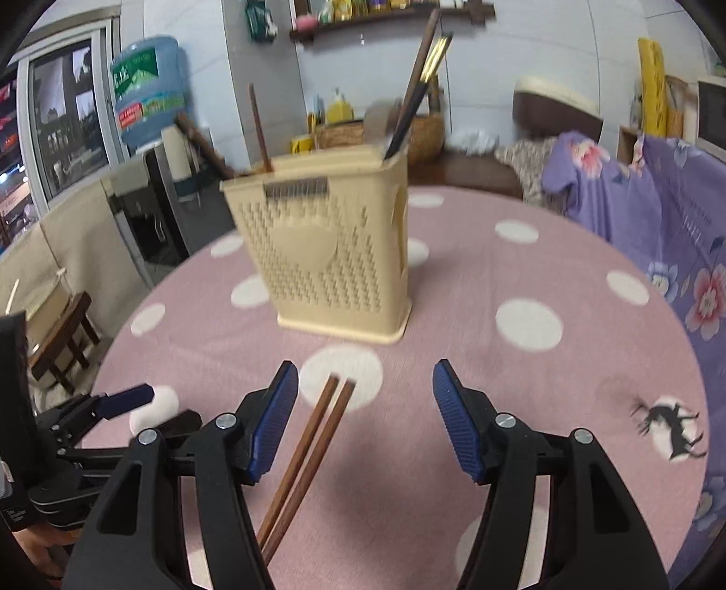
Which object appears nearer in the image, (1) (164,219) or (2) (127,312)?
(1) (164,219)

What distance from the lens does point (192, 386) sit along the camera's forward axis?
23.2 centimetres

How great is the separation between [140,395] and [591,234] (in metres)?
0.617

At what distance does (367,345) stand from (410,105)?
7.72 inches

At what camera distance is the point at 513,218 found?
417 millimetres

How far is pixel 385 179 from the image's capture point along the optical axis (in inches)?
6.19

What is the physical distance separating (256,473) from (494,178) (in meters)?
0.722

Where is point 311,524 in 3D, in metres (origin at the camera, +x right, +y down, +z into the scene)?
(-0.033, 0.145, 0.134)

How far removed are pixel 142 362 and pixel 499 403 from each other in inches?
14.98

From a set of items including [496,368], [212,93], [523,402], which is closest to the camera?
[523,402]

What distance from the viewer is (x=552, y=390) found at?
0.180 m

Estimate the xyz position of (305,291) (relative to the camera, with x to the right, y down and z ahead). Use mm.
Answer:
(-50, -3, 244)

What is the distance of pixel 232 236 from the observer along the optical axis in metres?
0.507

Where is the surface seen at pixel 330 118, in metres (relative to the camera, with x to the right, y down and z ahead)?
(-0.126, -0.673, 0.928)

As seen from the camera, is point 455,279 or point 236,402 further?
point 455,279

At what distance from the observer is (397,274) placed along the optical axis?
21.4 centimetres

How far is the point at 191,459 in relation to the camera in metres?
0.061

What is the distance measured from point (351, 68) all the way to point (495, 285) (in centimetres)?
102.9

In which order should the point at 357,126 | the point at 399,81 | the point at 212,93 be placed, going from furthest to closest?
the point at 399,81 > the point at 212,93 > the point at 357,126

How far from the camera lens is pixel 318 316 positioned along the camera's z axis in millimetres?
260

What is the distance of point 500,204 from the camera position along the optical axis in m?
0.465

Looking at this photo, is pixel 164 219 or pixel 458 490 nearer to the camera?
pixel 458 490

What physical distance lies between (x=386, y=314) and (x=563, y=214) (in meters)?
0.539
